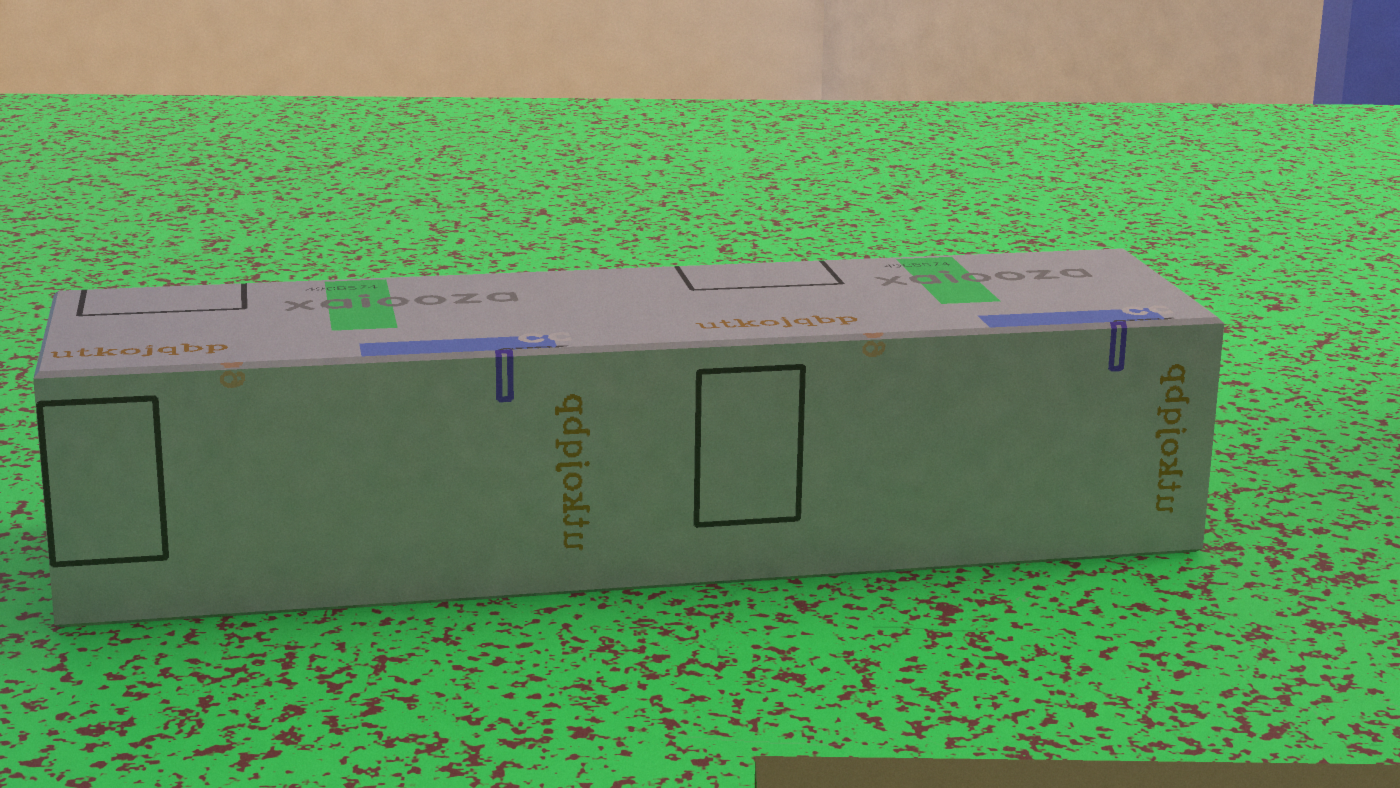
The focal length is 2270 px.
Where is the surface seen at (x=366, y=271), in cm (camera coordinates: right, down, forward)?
(-7.5, -2.7, 50.9)

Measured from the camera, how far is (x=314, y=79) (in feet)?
12.95

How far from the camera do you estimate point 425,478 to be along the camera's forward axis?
1.093ft

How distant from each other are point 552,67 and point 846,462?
3.97 metres

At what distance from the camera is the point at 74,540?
326 mm

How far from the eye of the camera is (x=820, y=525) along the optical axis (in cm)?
34.8

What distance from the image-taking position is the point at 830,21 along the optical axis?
4636mm

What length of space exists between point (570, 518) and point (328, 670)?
0.04m

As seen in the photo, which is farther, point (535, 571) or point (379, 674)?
point (535, 571)

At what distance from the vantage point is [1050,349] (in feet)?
1.14

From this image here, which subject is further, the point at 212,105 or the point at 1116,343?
the point at 212,105

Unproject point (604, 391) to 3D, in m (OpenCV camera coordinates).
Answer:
(-0.014, 0.000, 0.334)

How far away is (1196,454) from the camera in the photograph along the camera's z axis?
0.36m

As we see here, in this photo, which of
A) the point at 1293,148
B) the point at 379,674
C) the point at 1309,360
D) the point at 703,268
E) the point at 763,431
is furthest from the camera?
the point at 1293,148

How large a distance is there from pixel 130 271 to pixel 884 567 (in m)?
0.23

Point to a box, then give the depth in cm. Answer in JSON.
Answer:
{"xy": [614, 430], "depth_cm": 33.7}

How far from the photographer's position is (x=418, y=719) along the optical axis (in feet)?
1.00

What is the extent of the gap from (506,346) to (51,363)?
0.211 ft
